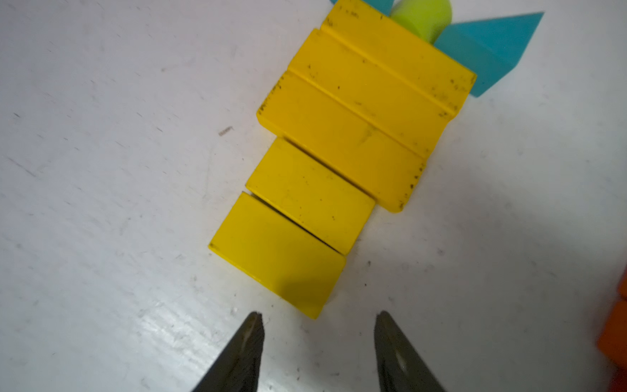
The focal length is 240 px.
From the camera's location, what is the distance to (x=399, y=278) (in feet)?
0.429

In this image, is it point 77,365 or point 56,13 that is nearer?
point 77,365

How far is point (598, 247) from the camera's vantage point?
13.8cm

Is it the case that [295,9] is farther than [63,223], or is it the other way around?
[295,9]

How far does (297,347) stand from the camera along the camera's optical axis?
0.124m

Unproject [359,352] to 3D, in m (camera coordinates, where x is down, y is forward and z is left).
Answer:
(0.075, 0.125, -0.024)

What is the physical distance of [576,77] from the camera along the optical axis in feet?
0.506

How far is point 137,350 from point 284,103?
0.135 m

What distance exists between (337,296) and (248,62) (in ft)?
0.448

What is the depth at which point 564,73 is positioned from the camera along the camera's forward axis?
0.154 metres

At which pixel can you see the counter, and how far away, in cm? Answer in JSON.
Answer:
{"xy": [90, 162], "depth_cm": 13.1}

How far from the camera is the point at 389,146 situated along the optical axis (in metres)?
0.126

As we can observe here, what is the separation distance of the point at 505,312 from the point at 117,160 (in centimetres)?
22.6

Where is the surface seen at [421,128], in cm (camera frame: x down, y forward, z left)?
(-3.4, 12.8, -5.8)

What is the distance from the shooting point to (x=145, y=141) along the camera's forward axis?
0.134 metres

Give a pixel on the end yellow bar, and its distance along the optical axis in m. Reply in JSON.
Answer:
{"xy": [275, 258], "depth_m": 0.116}

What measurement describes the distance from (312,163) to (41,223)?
0.142 meters

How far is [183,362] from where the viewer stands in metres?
0.120
